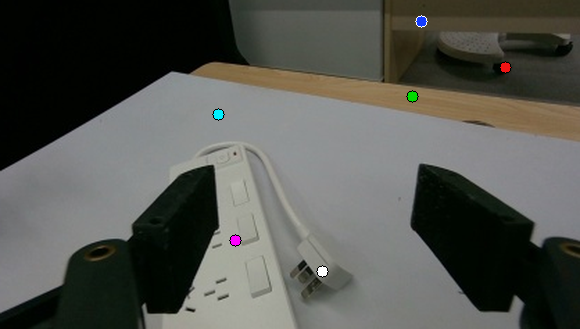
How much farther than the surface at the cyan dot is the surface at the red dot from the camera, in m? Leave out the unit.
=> 0.995
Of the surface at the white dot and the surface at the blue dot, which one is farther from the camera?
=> surface at the blue dot
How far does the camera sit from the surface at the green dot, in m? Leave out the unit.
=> 0.427
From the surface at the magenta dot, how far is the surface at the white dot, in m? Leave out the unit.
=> 0.077
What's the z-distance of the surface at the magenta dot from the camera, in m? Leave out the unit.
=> 0.238
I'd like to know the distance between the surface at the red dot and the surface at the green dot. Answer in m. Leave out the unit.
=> 1.387
